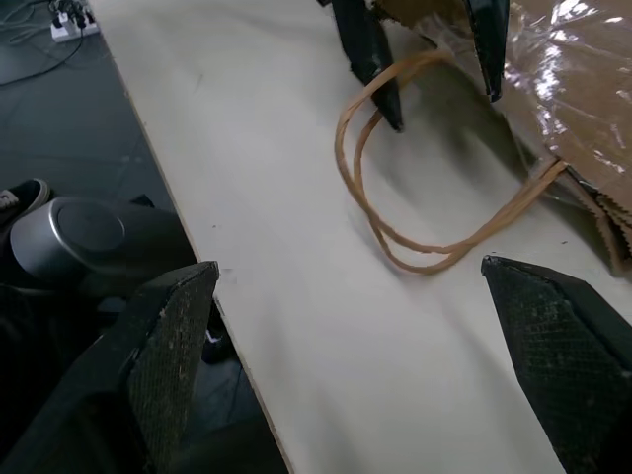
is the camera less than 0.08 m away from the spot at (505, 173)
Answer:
no
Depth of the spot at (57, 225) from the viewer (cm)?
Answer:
about 32.0 cm
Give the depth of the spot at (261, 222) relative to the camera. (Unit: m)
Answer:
about 0.201 m
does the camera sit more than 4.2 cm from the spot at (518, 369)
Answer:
yes
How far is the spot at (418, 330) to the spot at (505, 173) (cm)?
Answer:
about 8.9 cm
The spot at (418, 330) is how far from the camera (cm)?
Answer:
about 16.4 cm
